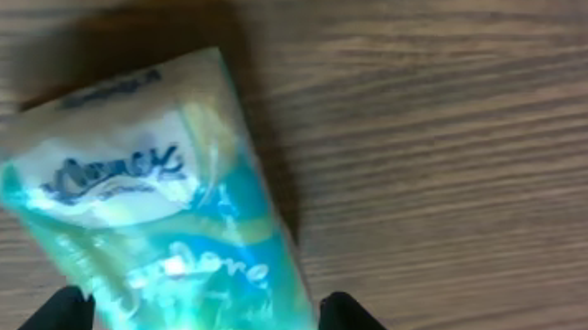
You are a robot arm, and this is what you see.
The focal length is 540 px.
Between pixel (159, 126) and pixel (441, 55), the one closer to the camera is pixel (159, 126).
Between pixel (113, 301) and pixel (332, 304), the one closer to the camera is pixel (332, 304).
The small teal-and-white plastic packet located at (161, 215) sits 10.8 centimeters from the camera.
